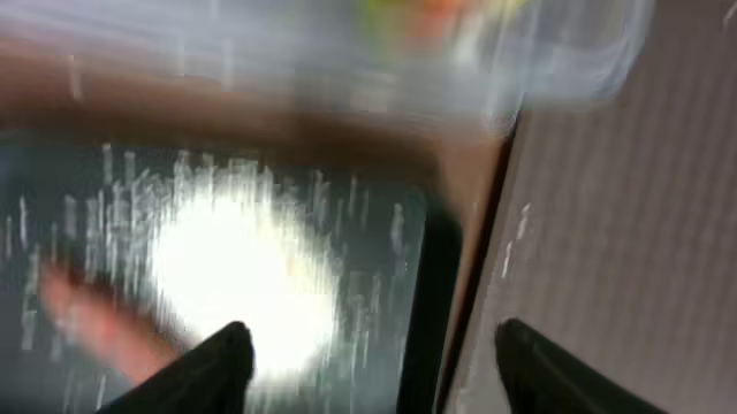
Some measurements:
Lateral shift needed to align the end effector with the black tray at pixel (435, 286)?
For the black tray at pixel (435, 286): 4.3 cm right.

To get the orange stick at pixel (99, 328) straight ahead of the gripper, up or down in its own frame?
In the gripper's frame, pointing straight at the orange stick at pixel (99, 328) requires the gripper to move down.

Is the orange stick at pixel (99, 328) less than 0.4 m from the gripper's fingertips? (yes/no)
yes

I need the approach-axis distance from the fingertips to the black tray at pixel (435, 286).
12.9 cm from the fingertips.

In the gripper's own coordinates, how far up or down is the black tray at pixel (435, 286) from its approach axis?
For the arm to point straight at the black tray at pixel (435, 286), its up/down shift in the end effector's frame is 8.4 cm down.

